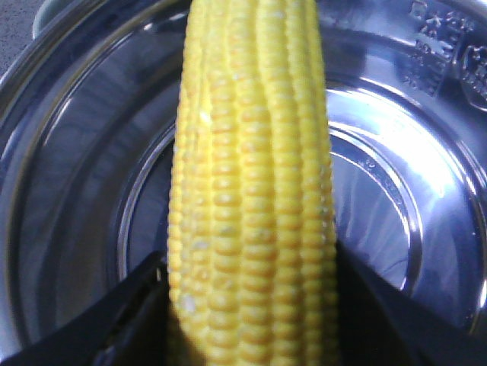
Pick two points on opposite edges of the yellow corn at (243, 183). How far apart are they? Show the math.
Physical size: about 4.2 cm
Edges: (172, 183), (331, 183)
Size in pixels = 331 - 172 = 159 px
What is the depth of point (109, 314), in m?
0.081
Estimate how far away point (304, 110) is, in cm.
9.7
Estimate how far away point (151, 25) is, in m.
0.176
